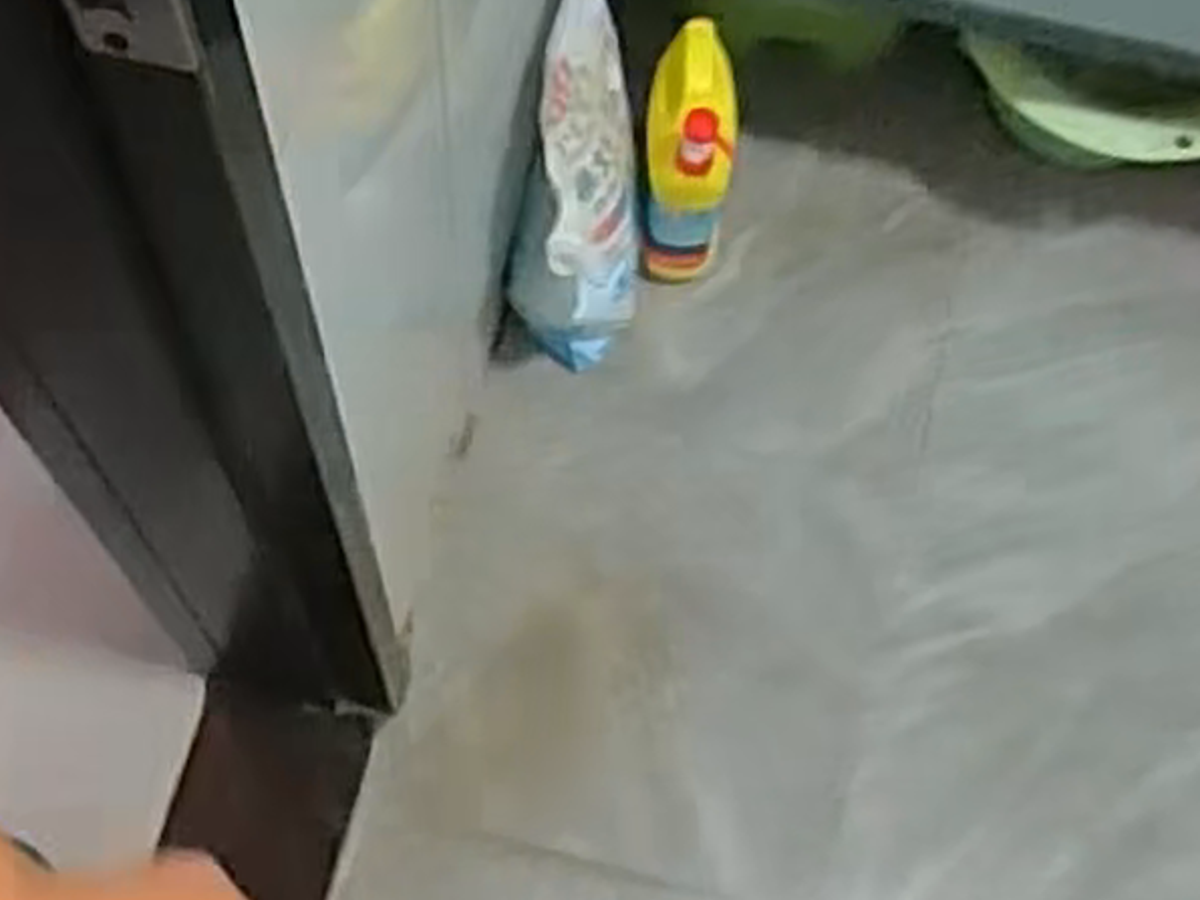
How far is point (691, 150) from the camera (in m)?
1.363
